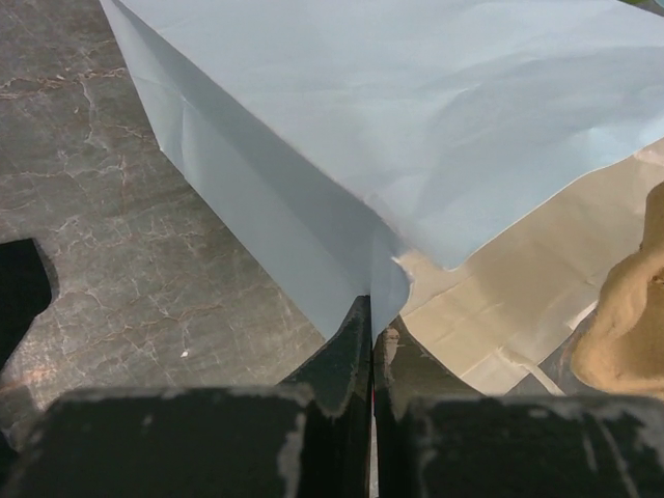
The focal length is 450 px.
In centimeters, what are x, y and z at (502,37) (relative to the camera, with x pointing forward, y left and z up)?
(14.4, -5.7, 7.1)

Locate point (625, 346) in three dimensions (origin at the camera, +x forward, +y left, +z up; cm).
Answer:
(16.5, -11.6, -3.9)

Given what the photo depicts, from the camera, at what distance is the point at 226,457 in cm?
3.2

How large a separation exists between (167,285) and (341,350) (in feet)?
0.859

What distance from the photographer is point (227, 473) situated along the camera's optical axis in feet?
0.101

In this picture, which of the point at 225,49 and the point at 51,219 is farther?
the point at 51,219

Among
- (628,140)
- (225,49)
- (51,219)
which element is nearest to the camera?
(628,140)

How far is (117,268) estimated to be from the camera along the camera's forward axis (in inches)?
12.59

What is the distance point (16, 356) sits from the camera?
0.298 m

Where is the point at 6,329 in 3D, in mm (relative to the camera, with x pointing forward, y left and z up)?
(285, 191, -48)

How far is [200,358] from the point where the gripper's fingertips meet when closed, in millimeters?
229

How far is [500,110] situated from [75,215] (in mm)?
286

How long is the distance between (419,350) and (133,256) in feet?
0.903

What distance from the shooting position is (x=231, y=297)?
349 millimetres

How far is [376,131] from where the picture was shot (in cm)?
12.3

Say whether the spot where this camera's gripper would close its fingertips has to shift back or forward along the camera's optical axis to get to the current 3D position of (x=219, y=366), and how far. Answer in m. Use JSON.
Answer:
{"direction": "forward", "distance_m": 0.197}

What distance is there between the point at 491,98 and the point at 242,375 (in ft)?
0.951

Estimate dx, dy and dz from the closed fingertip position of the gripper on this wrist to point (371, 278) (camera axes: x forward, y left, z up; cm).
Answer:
(-2.6, 0.3, 1.1)

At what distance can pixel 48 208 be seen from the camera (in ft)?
0.999

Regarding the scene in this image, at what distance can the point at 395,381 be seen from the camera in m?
0.079

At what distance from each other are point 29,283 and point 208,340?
115mm

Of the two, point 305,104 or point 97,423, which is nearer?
point 97,423

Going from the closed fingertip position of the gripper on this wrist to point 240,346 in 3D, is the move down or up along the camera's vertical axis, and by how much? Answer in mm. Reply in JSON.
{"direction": "down", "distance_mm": 55}

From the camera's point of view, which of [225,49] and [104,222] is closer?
[225,49]

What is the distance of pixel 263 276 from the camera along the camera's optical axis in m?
0.357

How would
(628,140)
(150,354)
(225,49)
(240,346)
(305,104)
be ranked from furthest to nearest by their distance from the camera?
1. (240,346)
2. (150,354)
3. (225,49)
4. (305,104)
5. (628,140)

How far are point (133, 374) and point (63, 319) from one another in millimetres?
57
